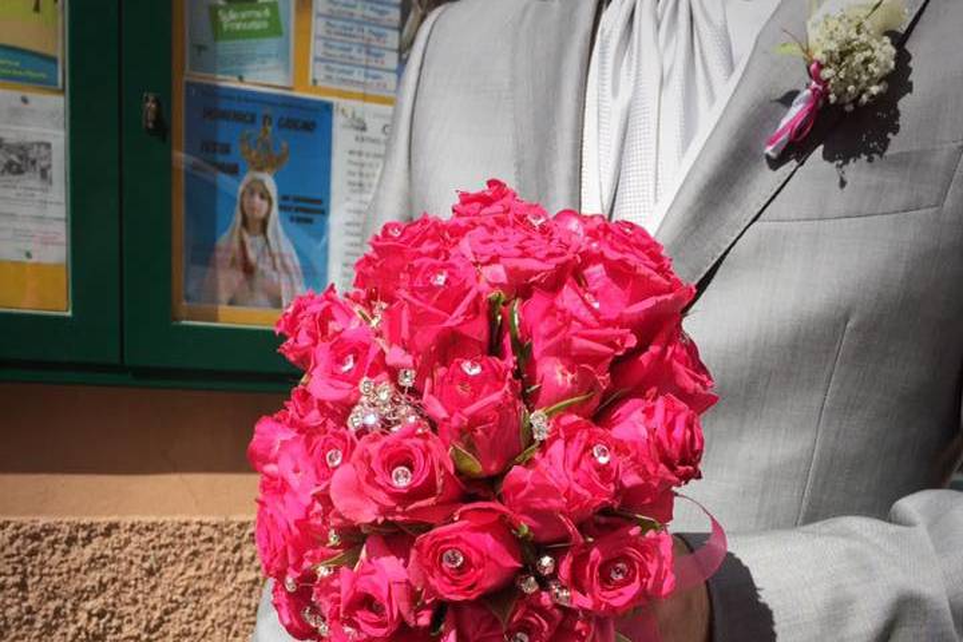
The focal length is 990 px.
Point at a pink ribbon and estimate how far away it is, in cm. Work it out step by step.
Location: (799, 114)
Endpoints: (772, 158), (821, 66)
Size in the image = √((821 - 772)² + (158 - 66)²) = 104 px
True size ≈ 6.8 cm
Distance = focal length · true size / size in the image = 990 · 6.8 / 104 = 64.7 cm
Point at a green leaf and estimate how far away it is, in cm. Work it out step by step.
Location: (516, 337)
Endpoints: (511, 302), (523, 373)
Size in the image = √((523 - 511)² + (373 - 302)²) = 72 px
True size ≈ 3.3 cm
Distance = focal length · true size / size in the image = 990 · 3.3 / 72 = 45.4 cm
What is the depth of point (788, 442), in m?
0.645
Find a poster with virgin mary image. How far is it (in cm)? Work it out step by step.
Location: (254, 197)
Endpoints: (252, 306), (254, 90)
Size in the image = √((254 - 252)² + (306 - 90)²) = 216 px
True size ≈ 29.2 cm
Distance = focal length · true size / size in the image = 990 · 29.2 / 216 = 133.8 cm
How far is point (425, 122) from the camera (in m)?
0.802
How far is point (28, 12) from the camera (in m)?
1.173
